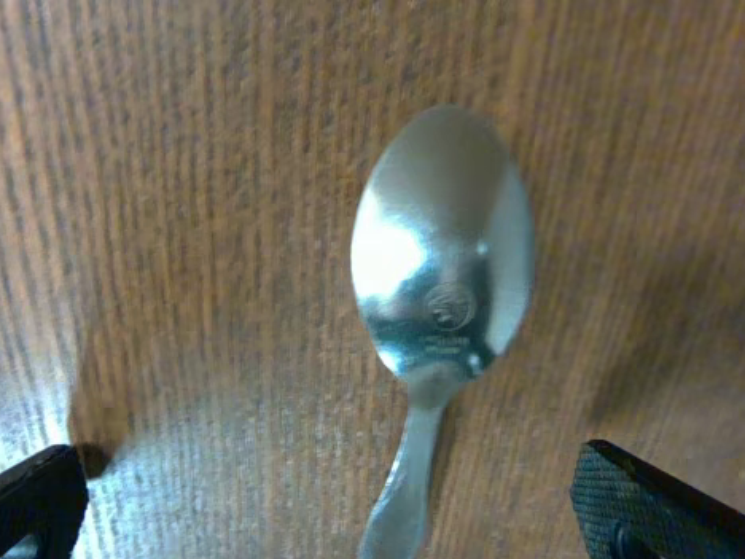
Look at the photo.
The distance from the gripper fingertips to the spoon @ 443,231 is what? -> Around 0.049 meters to the spoon @ 443,231.
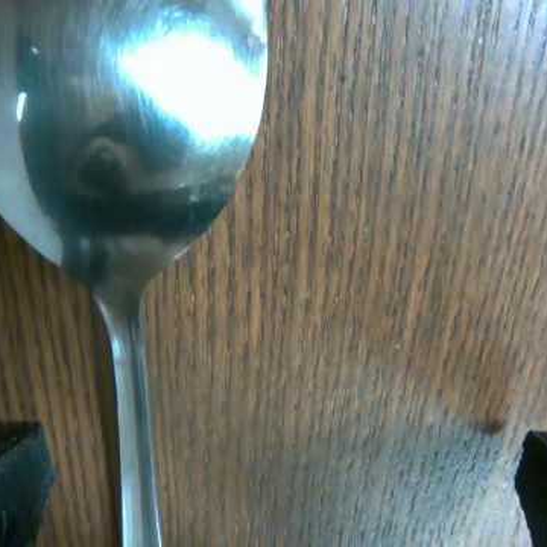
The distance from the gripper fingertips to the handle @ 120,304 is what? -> Around 0.041 meters to the handle @ 120,304.
